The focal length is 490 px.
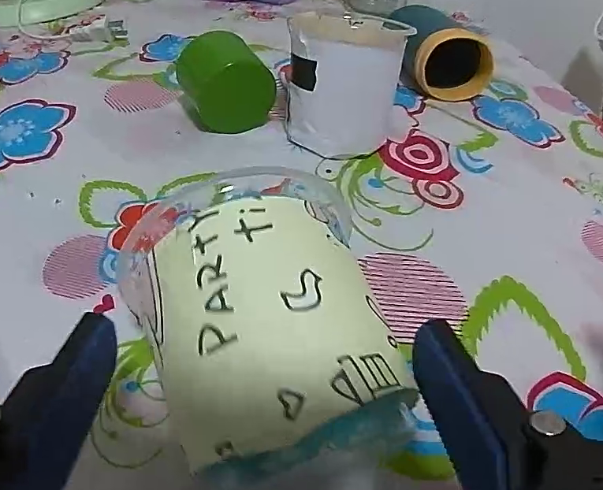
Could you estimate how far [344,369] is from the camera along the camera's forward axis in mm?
98

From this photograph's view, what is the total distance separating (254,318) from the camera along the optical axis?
0.10 meters

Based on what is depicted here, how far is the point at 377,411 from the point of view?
10.2 centimetres

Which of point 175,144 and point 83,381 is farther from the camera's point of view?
point 175,144

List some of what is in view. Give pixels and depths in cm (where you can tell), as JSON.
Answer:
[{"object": "white paper cup", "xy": [348, 83], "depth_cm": 24.6}, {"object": "green cup", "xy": [225, 83], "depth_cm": 26.0}, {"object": "teal-and-yellow cup", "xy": [446, 52]}]

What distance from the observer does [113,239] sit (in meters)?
0.20

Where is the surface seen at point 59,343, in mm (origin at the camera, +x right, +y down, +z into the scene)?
(-88, 38, 160)

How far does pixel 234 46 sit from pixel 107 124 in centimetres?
9.4

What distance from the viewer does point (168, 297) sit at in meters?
0.12

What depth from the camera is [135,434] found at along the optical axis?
14.0cm

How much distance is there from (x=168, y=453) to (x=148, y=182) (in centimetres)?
14.6

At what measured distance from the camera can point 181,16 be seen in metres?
0.47

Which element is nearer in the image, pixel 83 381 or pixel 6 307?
pixel 83 381

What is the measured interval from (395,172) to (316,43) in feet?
0.28

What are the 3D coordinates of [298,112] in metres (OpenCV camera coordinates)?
(-0.001, -0.075, 0.268)

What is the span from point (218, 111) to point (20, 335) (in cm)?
16.9

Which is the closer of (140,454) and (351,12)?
(140,454)

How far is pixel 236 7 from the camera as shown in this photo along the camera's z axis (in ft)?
1.66
